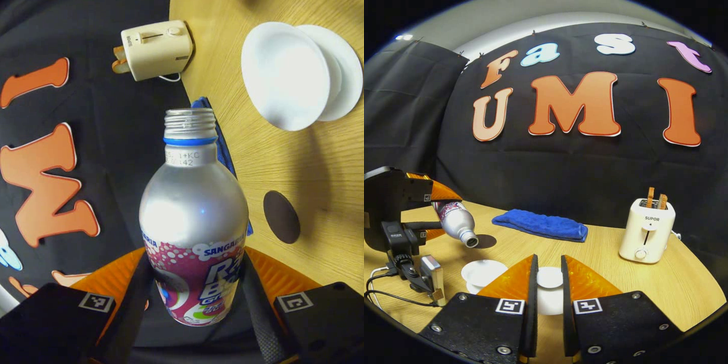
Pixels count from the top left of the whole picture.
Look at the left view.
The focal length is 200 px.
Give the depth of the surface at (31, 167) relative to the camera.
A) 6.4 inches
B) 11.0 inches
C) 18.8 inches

C) 18.8 inches

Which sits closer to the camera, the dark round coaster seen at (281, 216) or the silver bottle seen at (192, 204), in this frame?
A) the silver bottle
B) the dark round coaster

A) the silver bottle

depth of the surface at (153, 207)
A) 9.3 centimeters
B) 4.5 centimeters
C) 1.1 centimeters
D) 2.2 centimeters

A) 9.3 centimeters

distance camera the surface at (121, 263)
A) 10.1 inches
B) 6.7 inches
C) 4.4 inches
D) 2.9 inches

C) 4.4 inches

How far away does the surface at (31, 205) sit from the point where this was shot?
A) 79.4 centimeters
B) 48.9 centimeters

B) 48.9 centimeters

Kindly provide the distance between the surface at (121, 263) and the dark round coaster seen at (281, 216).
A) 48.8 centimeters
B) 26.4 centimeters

B) 26.4 centimeters

